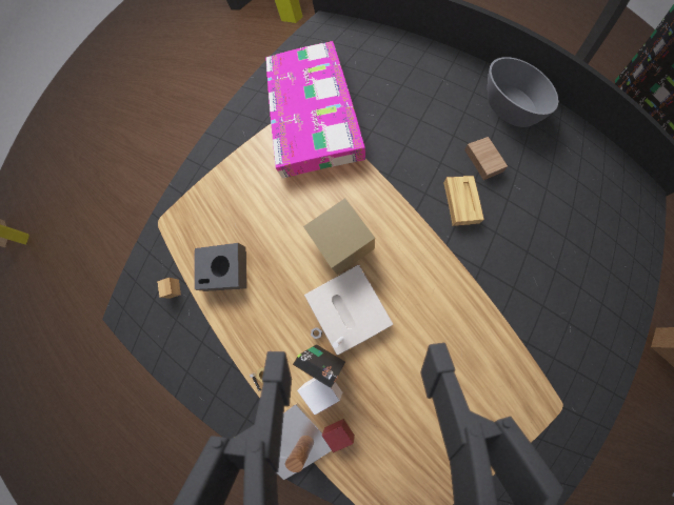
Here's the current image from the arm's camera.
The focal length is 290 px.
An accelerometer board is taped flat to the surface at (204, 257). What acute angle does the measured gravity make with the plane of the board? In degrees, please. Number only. 90
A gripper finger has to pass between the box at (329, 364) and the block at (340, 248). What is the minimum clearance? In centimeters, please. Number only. 9
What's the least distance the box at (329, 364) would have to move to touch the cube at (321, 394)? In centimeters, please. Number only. 1
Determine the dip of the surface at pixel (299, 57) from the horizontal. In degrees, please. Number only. 0
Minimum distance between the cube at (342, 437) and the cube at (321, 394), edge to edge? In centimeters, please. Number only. 3
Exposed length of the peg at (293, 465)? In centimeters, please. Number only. 7
